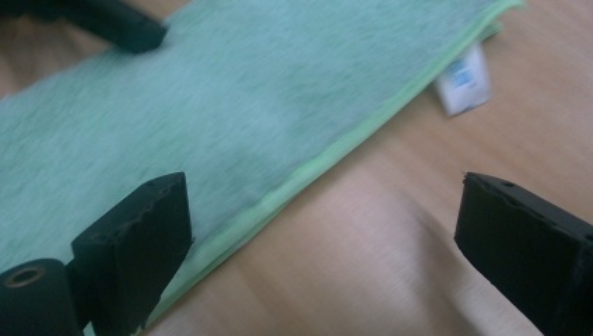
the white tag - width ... 2 centimeters
